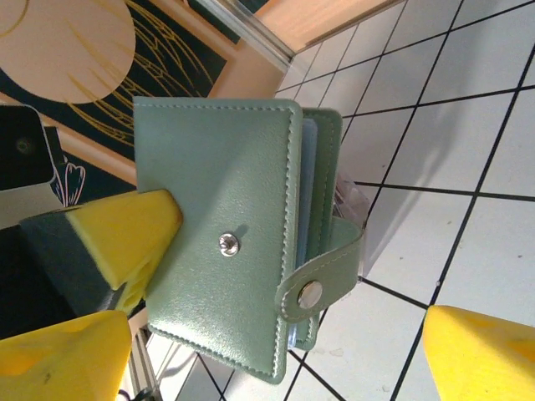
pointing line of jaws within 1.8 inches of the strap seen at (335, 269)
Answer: Yes.
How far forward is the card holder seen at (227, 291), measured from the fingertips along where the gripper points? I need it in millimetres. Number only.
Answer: 29
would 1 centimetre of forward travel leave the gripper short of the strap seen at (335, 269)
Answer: Yes.
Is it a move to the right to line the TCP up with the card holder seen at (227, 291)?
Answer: No.
